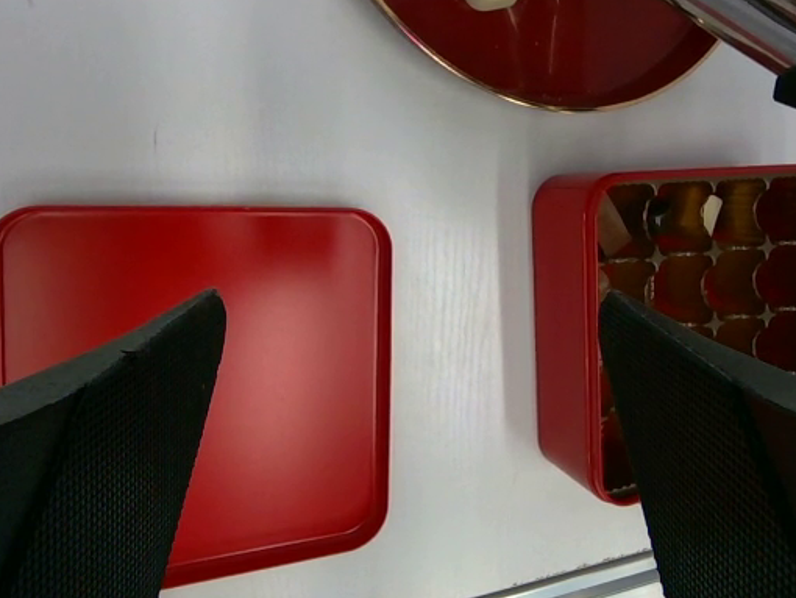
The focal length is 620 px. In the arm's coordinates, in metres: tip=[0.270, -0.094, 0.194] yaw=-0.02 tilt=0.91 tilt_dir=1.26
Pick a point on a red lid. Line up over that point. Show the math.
Red lid: at (289, 483)
Where the gripper would land: (292, 258)
Error right in the image ≈ -0.001 m
Error up in the image ≈ -0.119 m
Image right, in the arm's axes = (cos(yaw), sin(yaw)) = (cos(-0.02), sin(-0.02)) = (1.000, -0.020)
Image up, in the arm's axes = (-sin(yaw), cos(yaw)) = (0.020, 1.000)
Move = error right · image right + error up · image up = -0.001 · (1.000, -0.020) + (-0.119) · (0.020, 1.000) = (-0.003, -0.119) m
Target = tip + move = (0.270, -0.094) + (-0.003, -0.119) = (0.267, -0.213) m
Length of the move = √((-0.003)² + (-0.119)²) = 0.119 m
Already lined up (within 0.02 m)? 0.119 ≥ 0.02, so no
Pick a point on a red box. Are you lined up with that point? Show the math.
Red box: at (751, 284)
Where the gripper would land: (292, 258)
Error right in the image ≈ 0.276 m
Error up in the image ≈ -0.020 m
Image right, in the arm's axes = (cos(yaw), sin(yaw)) = (cos(-0.02), sin(-0.02)) = (1.000, -0.020)
Image up, in the arm's axes = (-sin(yaw), cos(yaw)) = (0.020, 1.000)
Move = error right · image right + error up · image up = 0.276 · (1.000, -0.020) + (-0.020) · (0.020, 1.000) = (0.276, -0.026) m
Target = tip + move = (0.270, -0.094) + (0.276, -0.026) = (0.546, -0.120) m
Length of the move = √(0.276² + (-0.026)²) = 0.277 m
Lined up (within 0.02 m)? 0.277 ≥ 0.02, so no
